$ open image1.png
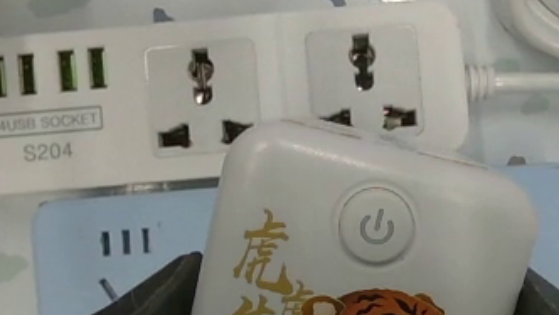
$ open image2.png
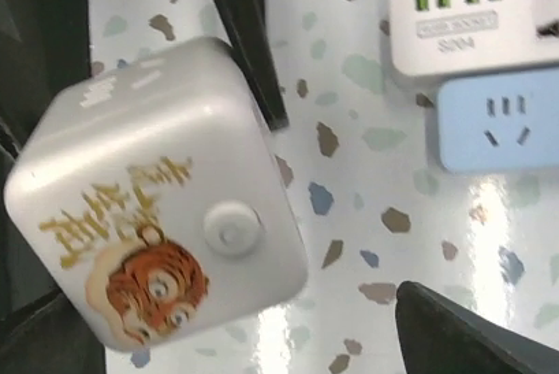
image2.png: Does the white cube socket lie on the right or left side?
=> Left.
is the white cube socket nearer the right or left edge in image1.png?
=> Right.
